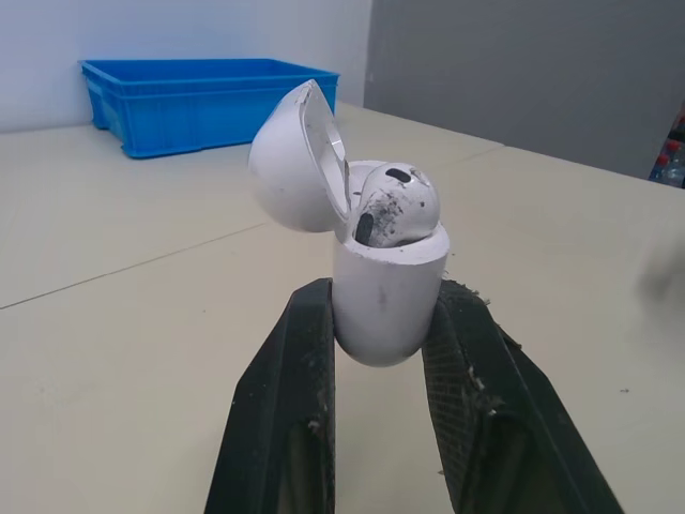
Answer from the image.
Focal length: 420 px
Input: is the point at (116, 139) behind the earbud case at pixel (387, 281) depth-wise
Output: yep
Input: What's the camera's distance to the point at (279, 114) in m?
Output: Depth: 0.070 meters.
Input: ok so the point at (58, 300) and the point at (471, 317), which one is further away from the camera in this shot
Output: The point at (58, 300) is further.
Input: What distance is there between the earbud case at pixel (387, 281) and the point at (10, 363) in m?
Output: Just about 0.218 meters.
Input: Work out how far the point at (49, 322) is from the camera's viewpoint. Use m.
Output: It's roughly 0.228 meters from the lens.
Input: Tell me the distance from the viewpoint to the point at (10, 363). Use m.
Output: About 0.200 meters.
Input: distance camera the point at (130, 92)
Use m.
Output: It's about 0.422 meters away.
Input: What's the distance between the point at (471, 317) and the point at (116, 139) in m?
Output: The distance is about 0.567 meters.
